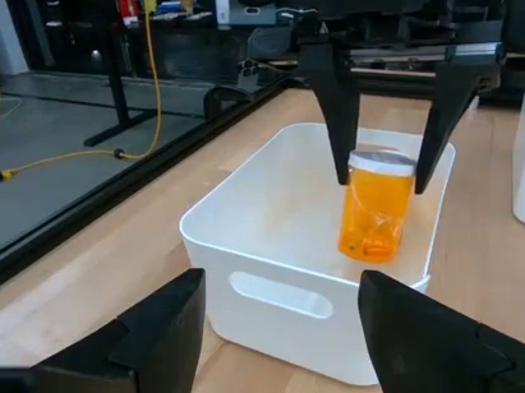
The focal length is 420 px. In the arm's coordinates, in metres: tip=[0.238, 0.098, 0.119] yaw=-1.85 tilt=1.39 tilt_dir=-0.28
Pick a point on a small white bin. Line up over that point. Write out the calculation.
Small white bin: pixel (270, 273)
Where the gripper would land: below the picture
Gap right in the picture: about -0.001 m
Gap up in the picture: about 0.082 m
Picture right, in the arm's axes = (cos(yaw), sin(yaw)) = (cos(-1.85), sin(-1.85)) = (-0.276, -0.961)
Picture up, in the arm's axes = (-sin(yaw), cos(yaw)) = (0.961, -0.276)
Move = gap right * picture right + gap up * picture up = -0.001 * (-0.276, -0.961) + 0.082 * (0.961, -0.276) = (0.079, -0.022) m
Goal = tip + move = (0.238, 0.098) + (0.079, -0.022) = (0.317, 0.076) m
Distance to move = sqrt(0.079^2 + (-0.022)^2) = 0.082 m
Lined up before the move (within 0.02 m)? 0.082 >= 0.02, so no
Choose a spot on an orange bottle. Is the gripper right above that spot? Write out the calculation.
Orange bottle: pixel (378, 207)
Where the gripper would land: below the picture
Gap right in the picture: about 0.070 m
Gap up in the picture: about 0.142 m
Picture right, in the arm's axes = (cos(yaw), sin(yaw)) = (cos(-1.85), sin(-1.85)) = (-0.276, -0.961)
Picture up, in the arm's axes = (-sin(yaw), cos(yaw)) = (0.961, -0.276)
Move = gap right * picture right + gap up * picture up = 0.070 * (-0.276, -0.961) + 0.142 * (0.961, -0.276) = (0.117, -0.106) m
Goal = tip + move = (0.238, 0.098) + (0.117, -0.106) = (0.355, -0.008) m
Distance to move = sqrt(0.117^2 + (-0.106)^2) = 0.158 m
Lined up (within 0.02 m)? 0.158 >= 0.02, so no
